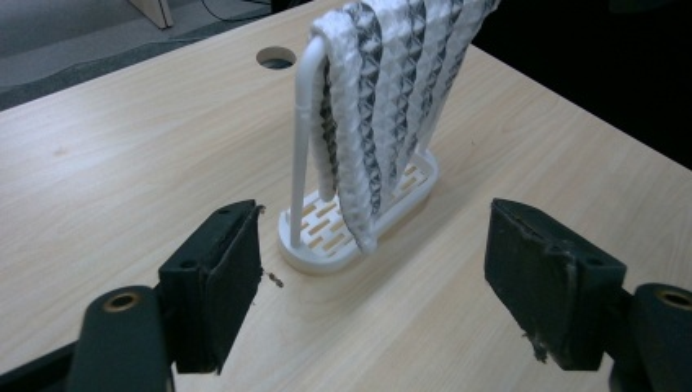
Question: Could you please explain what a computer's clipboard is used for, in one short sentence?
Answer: It temporarily holds copied or cut data so that it can be pasted elsewhere.

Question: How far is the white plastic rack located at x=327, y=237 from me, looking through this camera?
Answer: 29.0 cm

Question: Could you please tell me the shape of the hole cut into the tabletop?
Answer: Round

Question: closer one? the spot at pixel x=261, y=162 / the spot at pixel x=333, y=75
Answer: the spot at pixel x=333, y=75

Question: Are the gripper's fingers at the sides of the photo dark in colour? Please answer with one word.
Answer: Yes

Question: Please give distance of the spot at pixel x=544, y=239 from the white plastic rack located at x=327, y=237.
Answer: 23.1 cm

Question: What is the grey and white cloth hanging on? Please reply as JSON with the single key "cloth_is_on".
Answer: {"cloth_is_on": "a white rack"}

